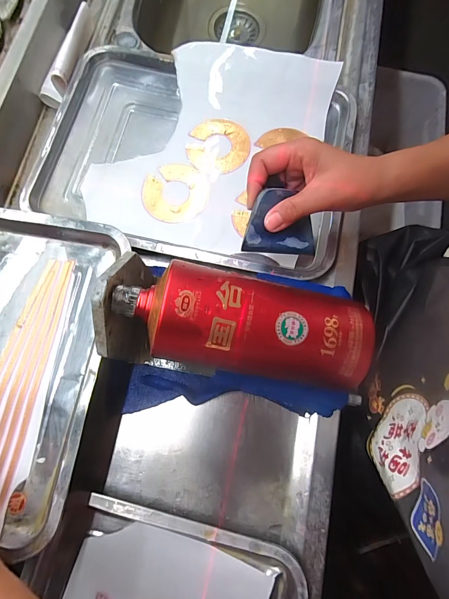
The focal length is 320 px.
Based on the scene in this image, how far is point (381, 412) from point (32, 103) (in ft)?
1.979

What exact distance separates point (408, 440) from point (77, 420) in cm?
28.1

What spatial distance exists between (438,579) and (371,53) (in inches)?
23.11

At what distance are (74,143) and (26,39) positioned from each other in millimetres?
174

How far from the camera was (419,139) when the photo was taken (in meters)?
1.108

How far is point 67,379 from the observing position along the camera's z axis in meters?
0.313

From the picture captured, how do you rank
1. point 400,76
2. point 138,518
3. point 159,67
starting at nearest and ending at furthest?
point 138,518 → point 159,67 → point 400,76

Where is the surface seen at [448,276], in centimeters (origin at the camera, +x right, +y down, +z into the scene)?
(18.7, -1.9, 26.9)

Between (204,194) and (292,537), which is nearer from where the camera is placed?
(292,537)

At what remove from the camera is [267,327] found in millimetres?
246

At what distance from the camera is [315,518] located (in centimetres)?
32.0

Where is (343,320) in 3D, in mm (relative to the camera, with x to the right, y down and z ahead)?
(97, 17, 262)

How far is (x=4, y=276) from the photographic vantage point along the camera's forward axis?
34.1 cm

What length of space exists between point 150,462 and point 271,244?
25.7cm

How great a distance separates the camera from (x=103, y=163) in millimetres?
421

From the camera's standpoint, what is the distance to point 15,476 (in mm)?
291

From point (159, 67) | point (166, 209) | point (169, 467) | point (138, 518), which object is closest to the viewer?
point (138, 518)

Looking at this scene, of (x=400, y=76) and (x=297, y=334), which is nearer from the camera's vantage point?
(x=297, y=334)

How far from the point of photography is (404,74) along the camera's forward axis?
1001mm

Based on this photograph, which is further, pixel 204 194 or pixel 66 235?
pixel 204 194

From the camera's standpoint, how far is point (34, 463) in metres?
0.295

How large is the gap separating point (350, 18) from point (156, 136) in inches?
13.89

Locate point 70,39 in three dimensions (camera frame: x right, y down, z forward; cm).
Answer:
(-20.9, -35.4, 44.0)
